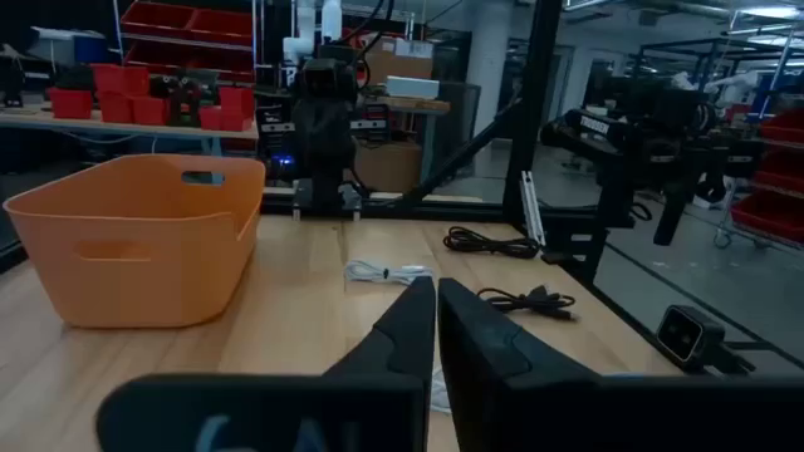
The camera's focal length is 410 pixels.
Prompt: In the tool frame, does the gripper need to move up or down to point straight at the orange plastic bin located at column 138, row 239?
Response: Down.

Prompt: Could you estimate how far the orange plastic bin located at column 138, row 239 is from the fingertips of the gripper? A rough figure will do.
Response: 34 centimeters.

